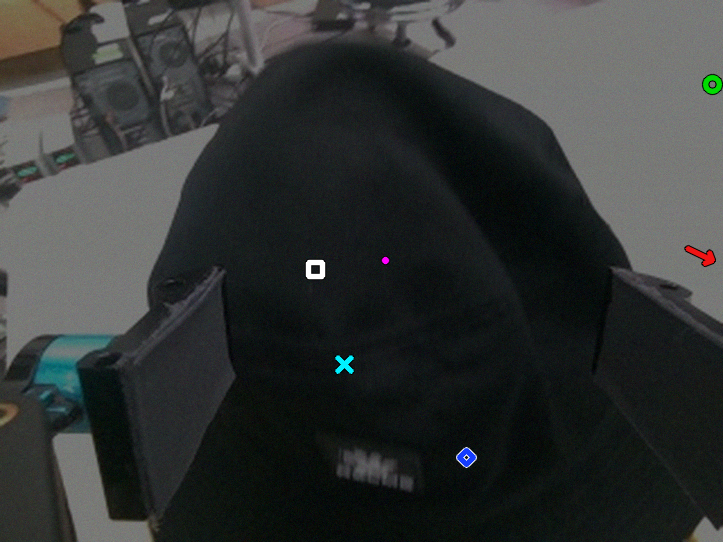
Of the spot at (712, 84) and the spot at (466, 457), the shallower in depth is the spot at (466, 457).
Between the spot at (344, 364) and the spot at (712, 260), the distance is 11.2 inches.
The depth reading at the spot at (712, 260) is 11.8 inches.
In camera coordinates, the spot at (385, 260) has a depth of 5.2 inches.
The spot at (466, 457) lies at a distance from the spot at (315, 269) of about 2.7 inches.
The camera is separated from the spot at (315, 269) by 5.1 inches.
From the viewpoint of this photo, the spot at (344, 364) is 5.0 inches away.
